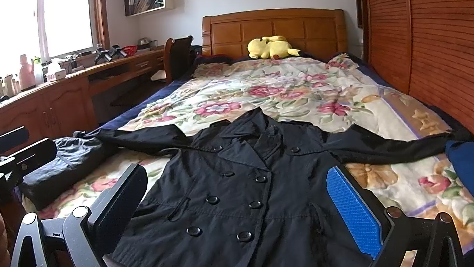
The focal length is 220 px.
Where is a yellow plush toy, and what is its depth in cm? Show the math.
Position in the image: (274, 47)
Edge pixels: (248, 50), (290, 45)
Span in pixels = √((290 − 248)² + (50 − 45)²) = 42 px
Actual span ≈ 35.6 cm
Distance = focal length × actual span ÷ span in pixels = 220 × 35.6 ÷ 42 = 186.5 cm
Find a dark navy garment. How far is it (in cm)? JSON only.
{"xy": [239, 223], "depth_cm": 33.5}
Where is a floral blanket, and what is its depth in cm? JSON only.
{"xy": [332, 96], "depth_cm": 92.6}
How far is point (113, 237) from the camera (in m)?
0.068
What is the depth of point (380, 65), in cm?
124.8
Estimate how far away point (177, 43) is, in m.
1.496
